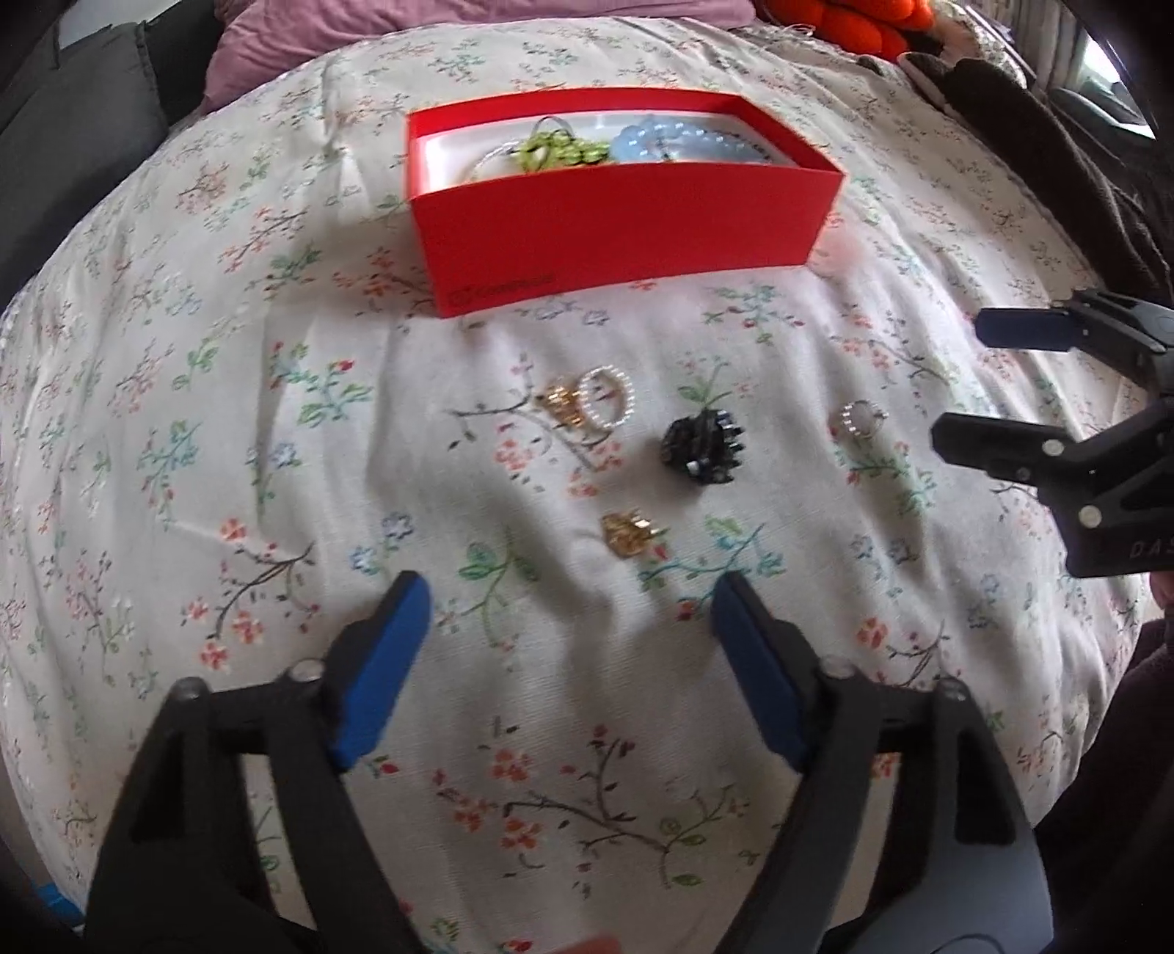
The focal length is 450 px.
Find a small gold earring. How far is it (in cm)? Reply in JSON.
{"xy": [629, 534], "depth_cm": 13.1}
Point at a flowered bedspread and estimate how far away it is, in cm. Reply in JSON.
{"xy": [246, 425], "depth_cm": 13.8}
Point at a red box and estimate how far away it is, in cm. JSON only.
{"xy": [519, 236], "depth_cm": 14.3}
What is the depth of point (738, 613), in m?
0.095
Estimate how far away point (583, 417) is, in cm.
14.6
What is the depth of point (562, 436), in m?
0.143
